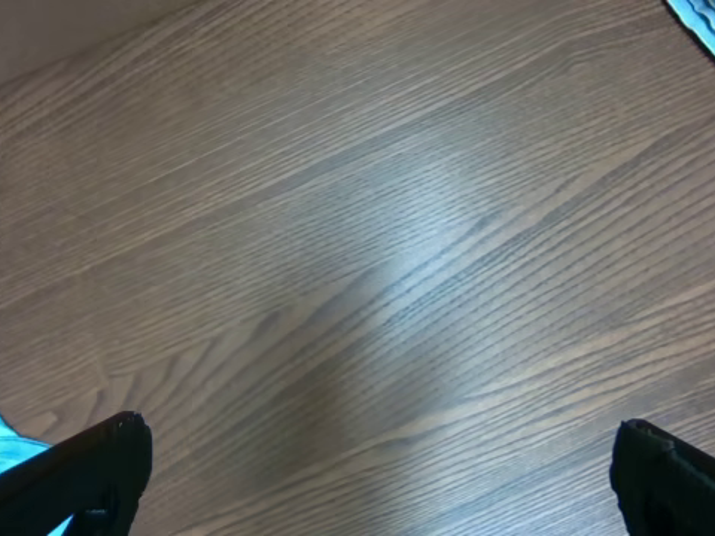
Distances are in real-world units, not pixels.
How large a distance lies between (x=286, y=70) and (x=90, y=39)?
0.506 feet

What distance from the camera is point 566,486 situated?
0.36m

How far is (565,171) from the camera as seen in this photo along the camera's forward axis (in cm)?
37.5

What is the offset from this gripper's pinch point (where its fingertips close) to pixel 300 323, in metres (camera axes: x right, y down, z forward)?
(-0.048, 0.009, 0.281)

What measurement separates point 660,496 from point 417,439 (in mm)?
303

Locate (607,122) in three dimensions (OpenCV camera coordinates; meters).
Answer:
(0.200, -0.117, 0.376)

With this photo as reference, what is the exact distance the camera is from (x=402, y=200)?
37.9 centimetres

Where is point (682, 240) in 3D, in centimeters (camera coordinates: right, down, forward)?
(25.8, -2.2, 36.6)

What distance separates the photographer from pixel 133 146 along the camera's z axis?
392 mm

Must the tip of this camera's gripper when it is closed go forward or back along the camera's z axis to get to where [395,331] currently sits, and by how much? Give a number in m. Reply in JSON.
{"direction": "forward", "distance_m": 0.277}

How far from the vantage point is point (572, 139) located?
0.38 meters

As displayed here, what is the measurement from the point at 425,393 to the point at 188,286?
0.20m

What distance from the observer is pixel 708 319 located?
0.36 meters

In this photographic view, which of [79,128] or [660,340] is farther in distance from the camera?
[79,128]

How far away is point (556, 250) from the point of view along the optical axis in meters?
0.37

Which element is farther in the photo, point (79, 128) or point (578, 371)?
point (79, 128)

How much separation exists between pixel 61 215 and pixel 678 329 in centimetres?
49.2

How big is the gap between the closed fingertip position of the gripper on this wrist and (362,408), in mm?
284

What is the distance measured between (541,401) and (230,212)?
0.28 meters

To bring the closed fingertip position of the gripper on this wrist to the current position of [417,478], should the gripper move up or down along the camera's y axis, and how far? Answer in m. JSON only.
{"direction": "down", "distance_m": 0.126}

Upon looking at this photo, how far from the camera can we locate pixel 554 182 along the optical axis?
0.37 meters

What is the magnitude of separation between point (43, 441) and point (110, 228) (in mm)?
170

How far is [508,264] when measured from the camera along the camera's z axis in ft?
1.22

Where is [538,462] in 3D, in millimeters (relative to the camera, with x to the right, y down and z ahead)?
(138, 148, 360)
